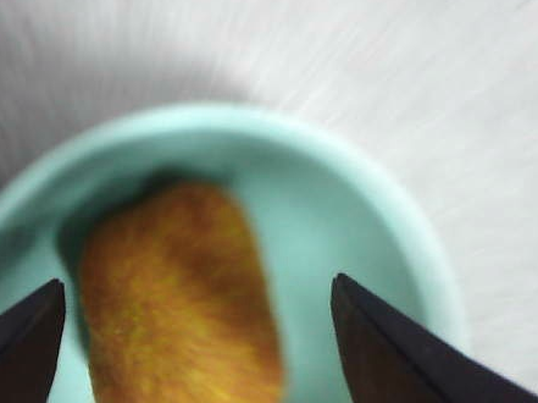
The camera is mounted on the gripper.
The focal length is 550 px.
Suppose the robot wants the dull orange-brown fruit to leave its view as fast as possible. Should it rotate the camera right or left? right
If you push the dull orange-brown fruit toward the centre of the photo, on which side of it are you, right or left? left
